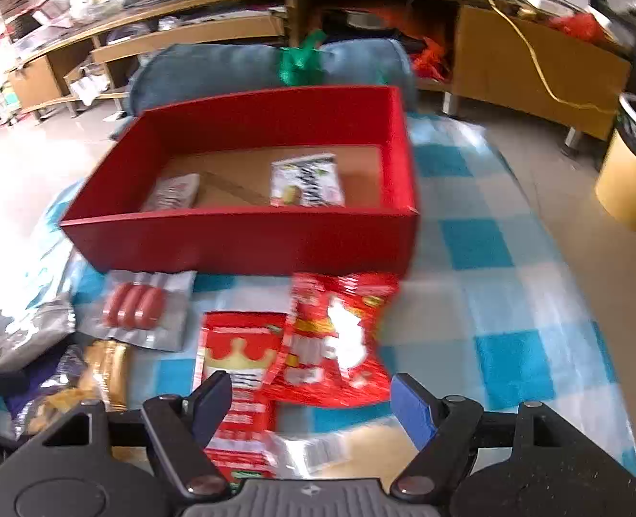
Relative to the camera, the surface at 119,291 sits at a depth of 261 millimeters.
A straight line from the surface at 530,246 to the surface at 137,394 would be 336 millimeters long.
Of the surface at 530,246 and the surface at 244,117, the more distant from the viewpoint is the surface at 244,117.
Measured from the camera, the surface at 137,394 is 220 millimeters away.
In this image, the depth of the surface at 207,187 is roughly 350 millimeters.
Looking at the surface at 439,252 and the surface at 366,409, what sits nearer the lens is the surface at 366,409.
The distance separating the surface at 244,117 and the surface at 119,291 is roughly 219 millimeters.
The direct distance between the surface at 439,252 and the surface at 366,409 works out to 137 millimeters.
